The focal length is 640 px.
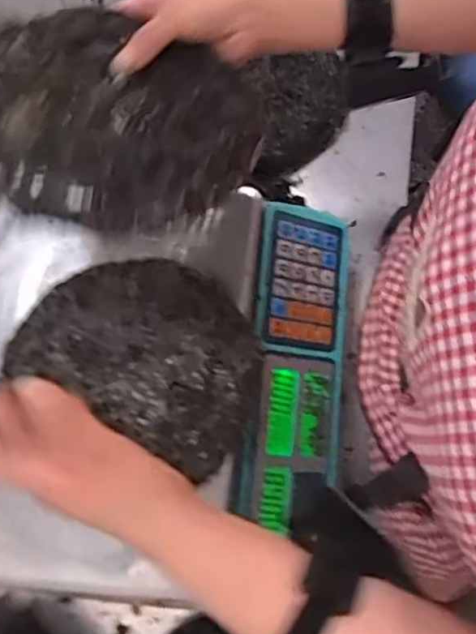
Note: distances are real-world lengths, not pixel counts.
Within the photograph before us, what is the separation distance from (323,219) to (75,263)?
0.748 feet

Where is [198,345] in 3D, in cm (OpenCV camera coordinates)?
(-3.0, 2.1, 53.0)

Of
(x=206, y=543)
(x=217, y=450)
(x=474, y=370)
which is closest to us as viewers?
(x=474, y=370)

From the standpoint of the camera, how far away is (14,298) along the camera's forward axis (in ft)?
1.847

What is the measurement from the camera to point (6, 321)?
561 millimetres

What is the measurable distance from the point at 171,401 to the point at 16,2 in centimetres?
60.6

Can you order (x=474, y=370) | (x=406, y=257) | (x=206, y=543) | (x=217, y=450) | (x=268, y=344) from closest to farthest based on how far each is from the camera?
(x=474, y=370) → (x=206, y=543) → (x=406, y=257) → (x=217, y=450) → (x=268, y=344)

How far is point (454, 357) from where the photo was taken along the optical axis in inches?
10.61

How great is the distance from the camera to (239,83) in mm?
451

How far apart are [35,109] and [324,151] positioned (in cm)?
39.5

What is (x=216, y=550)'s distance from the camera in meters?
0.371

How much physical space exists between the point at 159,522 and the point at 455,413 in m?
0.185

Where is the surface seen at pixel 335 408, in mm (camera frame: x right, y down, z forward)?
(92, 82, 607)

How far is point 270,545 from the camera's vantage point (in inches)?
15.08

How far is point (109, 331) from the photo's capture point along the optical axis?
0.542 m

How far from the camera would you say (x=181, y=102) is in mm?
431

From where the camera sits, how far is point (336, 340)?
0.613 metres

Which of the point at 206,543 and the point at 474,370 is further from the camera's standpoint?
the point at 206,543

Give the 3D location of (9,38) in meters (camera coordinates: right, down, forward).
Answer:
(-0.151, -0.185, 0.422)

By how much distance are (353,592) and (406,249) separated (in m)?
0.227

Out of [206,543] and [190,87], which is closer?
[206,543]

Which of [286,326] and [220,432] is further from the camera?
[286,326]

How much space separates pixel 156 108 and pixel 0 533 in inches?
13.58
